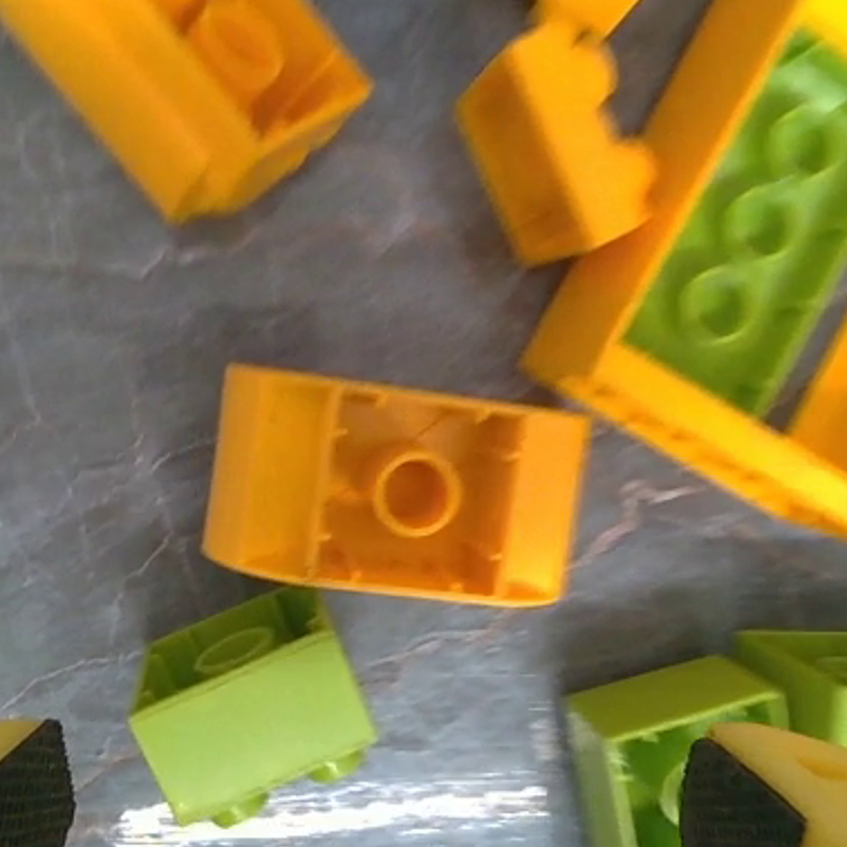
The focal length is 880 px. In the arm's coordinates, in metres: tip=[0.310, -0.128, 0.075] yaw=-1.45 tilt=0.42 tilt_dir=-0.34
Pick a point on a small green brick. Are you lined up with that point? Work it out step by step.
Small green brick: at (249, 718)
Spot straight below the gripper: (332, 660)
Error right in the picture ≈ -0.012 m
Error up in the picture ≈ -0.008 m
Picture right, in the arm's axes = (cos(yaw), sin(yaw)) = (cos(-1.45), sin(-1.45)) = (0.121, -0.993)
Picture up, in the arm's axes = (-sin(yaw), cos(yaw)) = (0.993, 0.121)
Move = error right · picture right + error up · picture up = -0.012 · (0.121, -0.993) + (-0.008) · (0.993, 0.121) = (-0.009, 0.011) m
New position = tip + move = (0.310, -0.128) + (-0.009, 0.011) = (0.301, -0.117) m
Length of the move = √((-0.009)² + 0.011²) = 0.014 m
Lined up (within 0.02 m)? 0.014 < 0.02, so yes
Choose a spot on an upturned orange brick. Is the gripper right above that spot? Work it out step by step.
Upturned orange brick: at (402, 489)
Spot straight below the gripper: (332, 660)
Error right in the picture ≈ 0.014 m
Error up in the picture ≈ 0.022 m
Picture right, in the arm's axes = (cos(yaw), sin(yaw)) = (cos(-1.45), sin(-1.45)) = (0.121, -0.993)
Picture up, in the arm's axes = (-sin(yaw), cos(yaw)) = (0.993, 0.121)
Move = error right · picture right + error up · picture up = 0.014 · (0.121, -0.993) + 0.022 · (0.993, 0.121) = (0.024, -0.011) m
New position = tip + move = (0.310, -0.128) + (0.024, -0.011) = (0.334, -0.139) m
Length of the move = √(0.024² + (-0.011)²) = 0.026 m
Lined up (within 0.02 m)? 0.026 ≥ 0.02, so no
